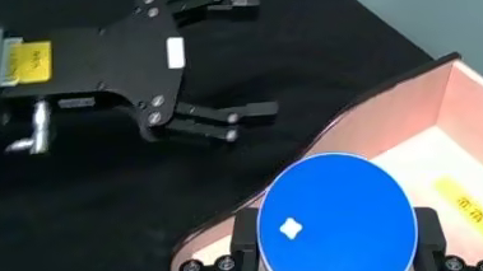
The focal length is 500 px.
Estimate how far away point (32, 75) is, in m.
0.266
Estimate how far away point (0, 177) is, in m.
0.382
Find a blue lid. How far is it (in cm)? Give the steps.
Position in the image: (337, 227)
Endpoints: (258, 231), (416, 231)
Apparent size = 416 − 258 = 158 px
Actual size ≈ 4.6 cm
Distance from the camera = focal length × actual size / apparent size = 500 × 4.6 / 158 = 14.6 cm
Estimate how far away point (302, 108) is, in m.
0.456
